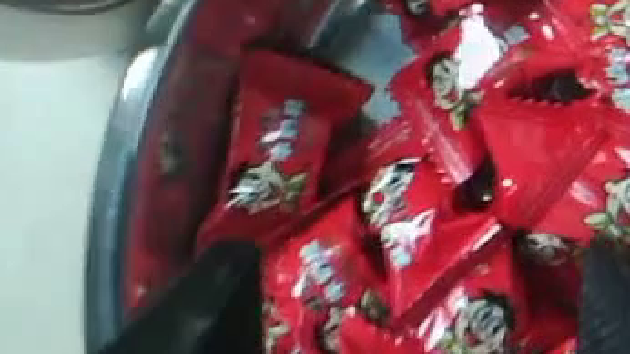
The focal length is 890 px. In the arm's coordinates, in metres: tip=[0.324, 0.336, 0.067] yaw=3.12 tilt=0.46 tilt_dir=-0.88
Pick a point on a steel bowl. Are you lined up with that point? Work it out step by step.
Steel bowl: at (168, 124)
Where the gripper would land: (507, 225)
Gap right in the picture ≈ -0.068 m
Gap up in the picture ≈ 0.017 m
Picture right, in the arm's axes = (cos(yaw), sin(yaw)) = (cos(3.12), sin(3.12)) = (-1.000, 0.022)
Picture up, in the arm's axes = (-sin(yaw), cos(yaw)) = (-0.022, -1.000)
Move = gap right × picture right + gap up × picture up = -0.068 × (-1.000, 0.022) + 0.017 × (-0.022, -1.000) = (0.068, -0.018) m
Goal = tip + move = (0.324, 0.336) + (0.068, -0.018) = (0.392, 0.318) m
Length of the move = √(0.068² + (-0.018)²) = 0.070 m
Lined up (within 0.02 m)? 0.070 ≥ 0.02, so no
